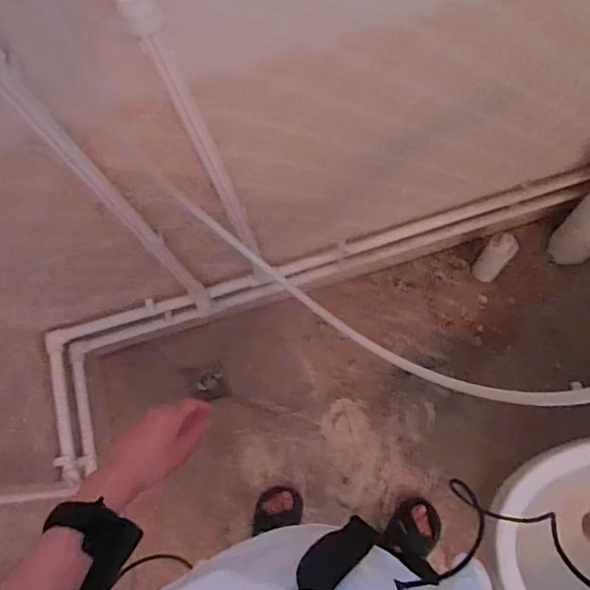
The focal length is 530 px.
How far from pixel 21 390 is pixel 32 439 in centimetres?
9.9

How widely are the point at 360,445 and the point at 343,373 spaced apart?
190mm

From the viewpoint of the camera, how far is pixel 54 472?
3.626 feet

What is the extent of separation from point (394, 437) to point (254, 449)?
36.8 cm

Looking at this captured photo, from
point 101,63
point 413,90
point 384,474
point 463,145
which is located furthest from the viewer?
point 384,474

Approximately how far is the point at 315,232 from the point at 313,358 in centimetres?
43.6

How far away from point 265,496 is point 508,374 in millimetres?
742

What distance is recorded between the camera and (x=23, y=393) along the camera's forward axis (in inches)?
42.62

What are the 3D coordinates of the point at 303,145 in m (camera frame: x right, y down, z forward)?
(0.016, -0.242, 0.849)

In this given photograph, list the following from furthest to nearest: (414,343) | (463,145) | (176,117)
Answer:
(414,343) → (463,145) → (176,117)

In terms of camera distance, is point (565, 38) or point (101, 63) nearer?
point (101, 63)

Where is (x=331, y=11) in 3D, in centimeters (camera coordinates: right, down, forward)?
(4.5, -33.5, 61.2)

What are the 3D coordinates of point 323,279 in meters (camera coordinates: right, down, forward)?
(0.073, -0.039, 1.299)

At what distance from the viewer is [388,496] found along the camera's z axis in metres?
1.350

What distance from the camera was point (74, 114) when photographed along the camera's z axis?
1.930ft

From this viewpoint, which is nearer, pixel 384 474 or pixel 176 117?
pixel 176 117

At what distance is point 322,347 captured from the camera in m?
1.432

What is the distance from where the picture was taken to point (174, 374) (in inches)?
56.57

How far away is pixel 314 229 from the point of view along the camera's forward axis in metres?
1.112

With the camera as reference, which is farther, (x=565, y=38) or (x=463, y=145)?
(x=463, y=145)

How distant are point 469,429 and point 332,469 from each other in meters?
0.374

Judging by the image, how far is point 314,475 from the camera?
4.482ft

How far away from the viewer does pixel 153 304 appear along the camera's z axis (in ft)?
3.974
